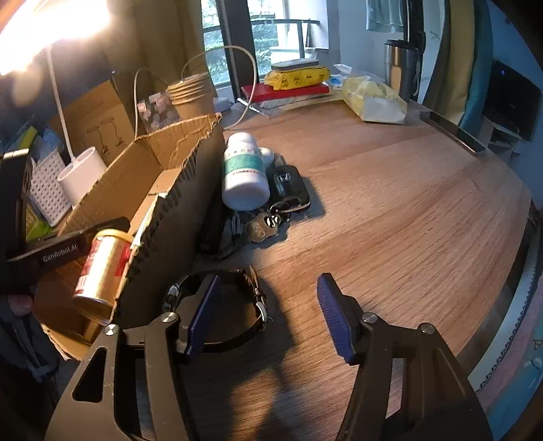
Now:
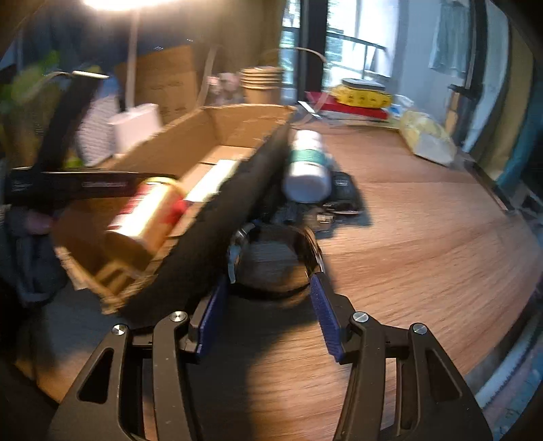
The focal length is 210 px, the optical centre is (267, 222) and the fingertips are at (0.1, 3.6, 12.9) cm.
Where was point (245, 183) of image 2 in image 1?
[178, 214]
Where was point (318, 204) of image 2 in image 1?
[263, 207]
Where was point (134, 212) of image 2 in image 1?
[90, 273]
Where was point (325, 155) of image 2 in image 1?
[261, 154]
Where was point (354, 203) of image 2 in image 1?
[301, 196]
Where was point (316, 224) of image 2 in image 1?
[263, 232]
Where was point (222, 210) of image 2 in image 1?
[163, 249]
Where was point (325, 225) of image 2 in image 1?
[273, 230]
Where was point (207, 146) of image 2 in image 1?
[152, 174]
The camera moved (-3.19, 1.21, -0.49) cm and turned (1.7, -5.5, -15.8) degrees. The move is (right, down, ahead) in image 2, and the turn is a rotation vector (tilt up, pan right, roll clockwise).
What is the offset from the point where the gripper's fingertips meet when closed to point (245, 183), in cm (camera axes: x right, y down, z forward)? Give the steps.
In image 1: (178, 214)
Lens distortion: too large to triangulate
Estimated depth ≈ 14.3 cm
Right of the camera = (x - centre x) · depth / focal length = (245 - 267) · 14.3 / 210 = -1.5 cm
Down from the camera = (y - centre y) · depth / focal length = (183 - 222) · 14.3 / 210 = -2.7 cm
Offset = (right, down, depth) - fingertips = (-1.5, -2.7, 14.3) - (0.1, 3.6, 12.9) = (-1.6, -6.3, 1.4) cm
Between the fingers? no
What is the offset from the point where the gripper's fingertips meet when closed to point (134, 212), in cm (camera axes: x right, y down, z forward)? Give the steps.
In image 1: (90, 273)
Lens distortion: too large to triangulate
Estimated depth ≈ 11.7 cm
Right of the camera ≈ -8.7 cm
Down from the camera ≈ -0.6 cm
Offset = (right, down, depth) - fingertips = (-8.7, -0.6, 11.7) - (0.1, 3.6, 12.9) = (-8.8, -4.2, -1.2) cm
Between the fingers? no
